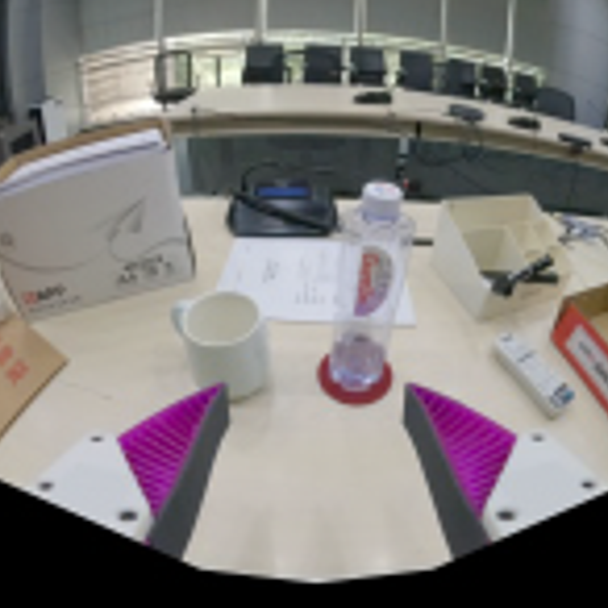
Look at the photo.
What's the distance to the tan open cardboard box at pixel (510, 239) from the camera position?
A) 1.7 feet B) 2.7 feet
A) 1.7 feet
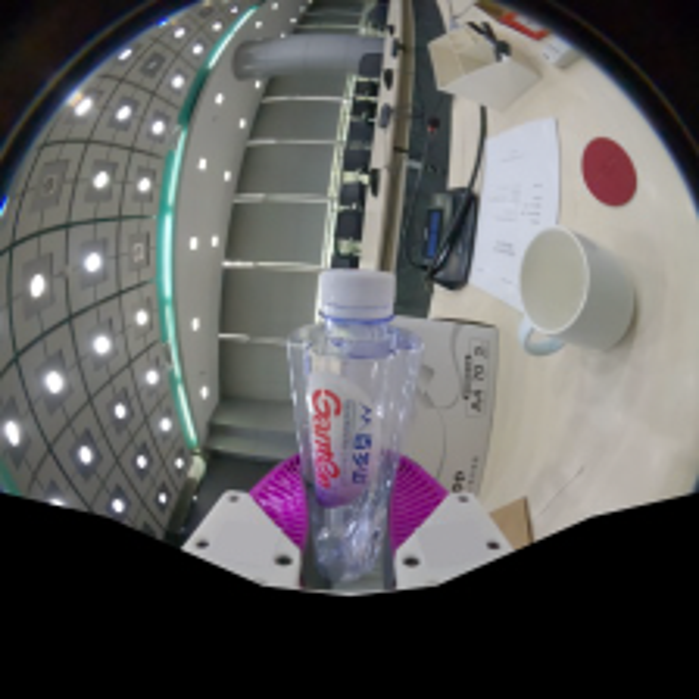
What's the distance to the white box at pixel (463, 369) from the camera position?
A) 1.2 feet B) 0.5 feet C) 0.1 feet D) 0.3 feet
A) 1.2 feet
